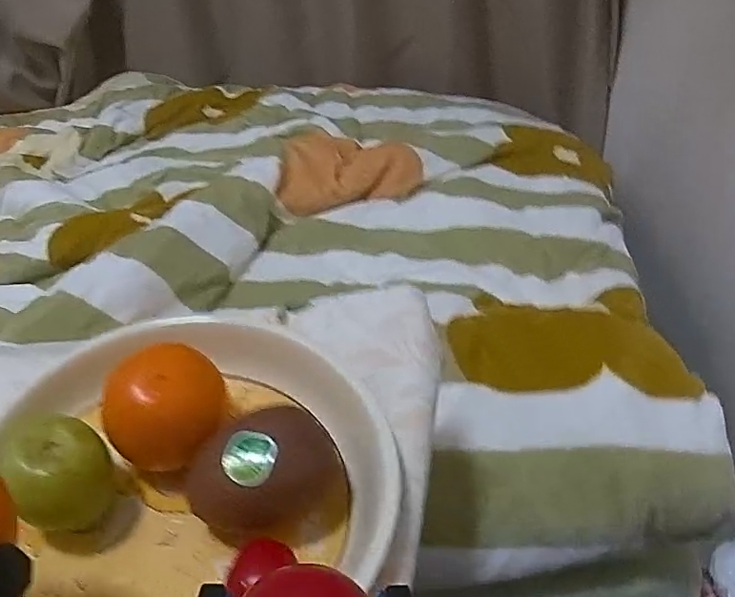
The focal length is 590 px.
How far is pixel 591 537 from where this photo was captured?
38.9cm

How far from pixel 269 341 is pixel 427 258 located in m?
0.45

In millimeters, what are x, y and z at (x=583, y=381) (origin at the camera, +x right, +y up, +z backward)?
(169, -57, -432)

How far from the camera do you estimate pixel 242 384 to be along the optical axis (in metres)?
0.29

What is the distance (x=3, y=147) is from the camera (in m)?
0.98

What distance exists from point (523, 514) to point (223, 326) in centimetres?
25.7

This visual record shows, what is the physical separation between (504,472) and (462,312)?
188 mm

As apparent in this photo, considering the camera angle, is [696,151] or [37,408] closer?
[37,408]

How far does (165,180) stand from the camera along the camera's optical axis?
0.86m

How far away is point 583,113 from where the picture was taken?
120.1 centimetres

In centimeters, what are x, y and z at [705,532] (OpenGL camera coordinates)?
(27.6, -16.3, -38.3)

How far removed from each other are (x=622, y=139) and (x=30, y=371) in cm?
113.4

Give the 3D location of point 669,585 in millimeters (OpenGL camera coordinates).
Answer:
(292, -243, -447)

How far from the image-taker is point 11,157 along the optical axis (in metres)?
0.94

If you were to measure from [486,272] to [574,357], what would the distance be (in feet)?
0.82

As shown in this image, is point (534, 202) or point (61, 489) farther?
point (534, 202)

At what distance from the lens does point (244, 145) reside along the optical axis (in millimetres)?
965

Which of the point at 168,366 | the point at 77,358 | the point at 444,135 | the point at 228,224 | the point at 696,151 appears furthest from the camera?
the point at 444,135

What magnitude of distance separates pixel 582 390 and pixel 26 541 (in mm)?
387

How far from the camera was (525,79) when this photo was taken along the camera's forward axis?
1.31 meters

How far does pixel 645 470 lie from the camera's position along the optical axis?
0.39 m

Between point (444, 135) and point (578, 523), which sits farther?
point (444, 135)

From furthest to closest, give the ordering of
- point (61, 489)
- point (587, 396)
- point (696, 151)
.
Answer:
point (696, 151), point (587, 396), point (61, 489)
